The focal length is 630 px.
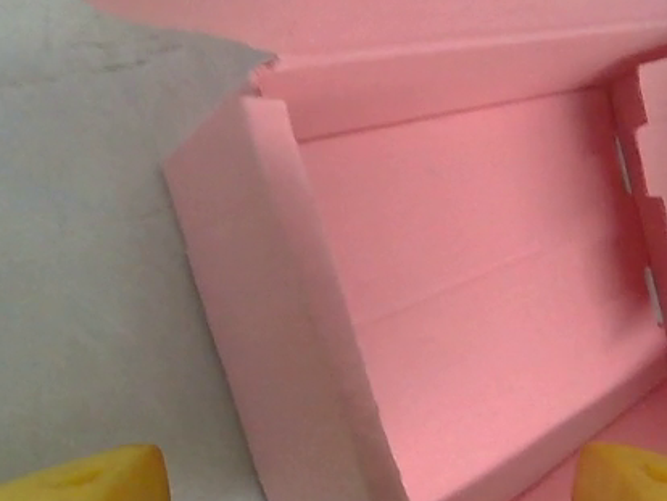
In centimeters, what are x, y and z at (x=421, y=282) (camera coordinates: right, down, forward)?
(2.1, 0.8, 14.9)

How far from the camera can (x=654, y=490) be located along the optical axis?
72 mm

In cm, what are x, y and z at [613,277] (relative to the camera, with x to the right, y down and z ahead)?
(8.6, 0.8, 19.0)

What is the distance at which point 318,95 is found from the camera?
0.357 ft

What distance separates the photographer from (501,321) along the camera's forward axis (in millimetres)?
163

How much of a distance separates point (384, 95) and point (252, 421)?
0.066m

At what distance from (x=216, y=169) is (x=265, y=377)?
34mm

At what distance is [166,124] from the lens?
0.121 m

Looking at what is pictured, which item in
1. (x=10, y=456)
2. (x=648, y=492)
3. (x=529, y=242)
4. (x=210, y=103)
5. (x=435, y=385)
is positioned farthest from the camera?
(x=529, y=242)

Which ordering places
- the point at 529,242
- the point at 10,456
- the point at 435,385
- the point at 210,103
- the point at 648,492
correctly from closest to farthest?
the point at 648,492, the point at 10,456, the point at 210,103, the point at 435,385, the point at 529,242

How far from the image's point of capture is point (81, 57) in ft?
0.373

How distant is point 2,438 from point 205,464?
35 millimetres

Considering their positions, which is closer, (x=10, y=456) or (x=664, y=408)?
(x=10, y=456)

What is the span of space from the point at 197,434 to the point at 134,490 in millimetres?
37

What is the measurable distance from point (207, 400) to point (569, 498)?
9.7 cm

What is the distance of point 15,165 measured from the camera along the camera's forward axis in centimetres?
10.7

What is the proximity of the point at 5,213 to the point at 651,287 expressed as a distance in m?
0.181

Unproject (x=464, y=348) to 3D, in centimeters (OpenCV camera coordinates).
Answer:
(3.2, 2.4, 15.5)

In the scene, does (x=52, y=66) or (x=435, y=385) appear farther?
(x=435, y=385)

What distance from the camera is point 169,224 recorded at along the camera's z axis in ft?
0.394

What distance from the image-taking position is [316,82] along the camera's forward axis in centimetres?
10.2

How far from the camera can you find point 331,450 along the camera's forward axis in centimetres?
8.9

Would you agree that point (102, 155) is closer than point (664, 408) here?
Yes
